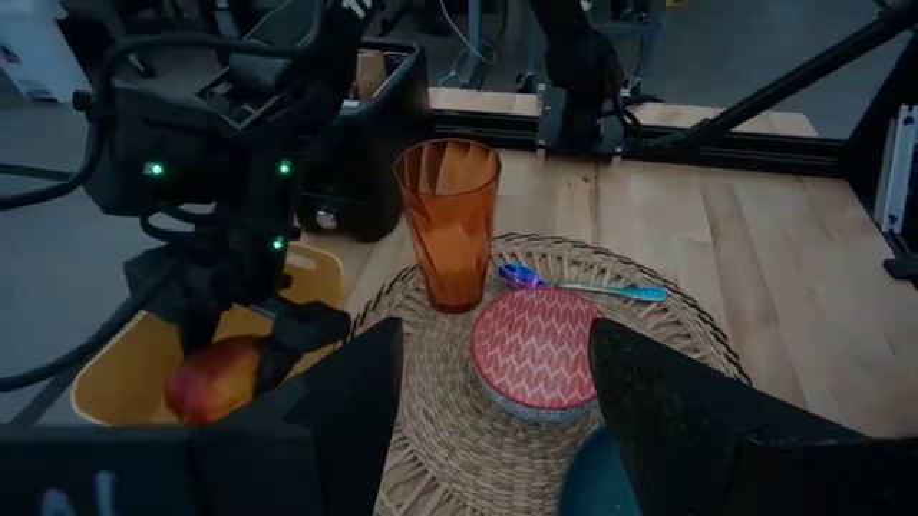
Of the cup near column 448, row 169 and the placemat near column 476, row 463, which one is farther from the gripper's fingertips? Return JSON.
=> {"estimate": "cup"}
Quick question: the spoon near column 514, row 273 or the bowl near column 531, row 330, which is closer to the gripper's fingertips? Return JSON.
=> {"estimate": "bowl"}
